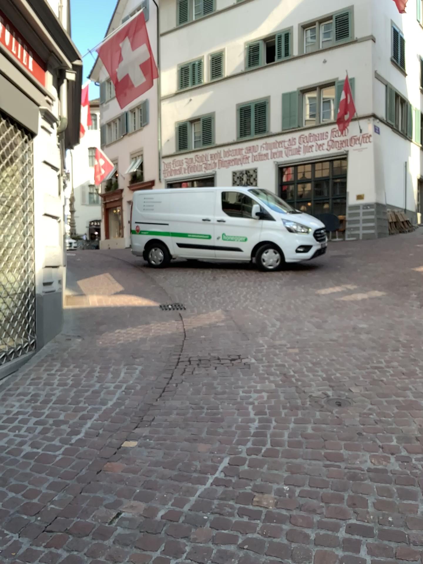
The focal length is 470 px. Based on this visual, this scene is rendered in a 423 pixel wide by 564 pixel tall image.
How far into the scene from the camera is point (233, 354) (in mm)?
4488

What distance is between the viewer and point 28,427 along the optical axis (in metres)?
3.10

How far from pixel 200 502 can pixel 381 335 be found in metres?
3.16

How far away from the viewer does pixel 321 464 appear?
2.48 m

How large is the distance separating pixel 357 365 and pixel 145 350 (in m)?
2.01

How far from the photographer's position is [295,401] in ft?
10.9

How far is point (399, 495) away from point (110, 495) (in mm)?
1385

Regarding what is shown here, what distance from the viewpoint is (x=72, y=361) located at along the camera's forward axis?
171 inches

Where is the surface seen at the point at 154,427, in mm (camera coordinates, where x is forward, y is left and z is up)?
(3049, 375, -948)

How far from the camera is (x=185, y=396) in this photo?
353cm

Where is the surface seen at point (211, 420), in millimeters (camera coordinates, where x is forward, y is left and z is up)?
(3090, 6, -917)

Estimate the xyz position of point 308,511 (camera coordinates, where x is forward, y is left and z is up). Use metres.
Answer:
(2.12, -0.43, -1.03)

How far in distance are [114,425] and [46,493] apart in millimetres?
736

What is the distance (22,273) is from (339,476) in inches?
135

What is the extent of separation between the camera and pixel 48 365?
4.20 meters

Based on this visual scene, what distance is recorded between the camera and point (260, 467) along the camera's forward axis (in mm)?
2506

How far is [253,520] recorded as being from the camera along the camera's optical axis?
2.09 m
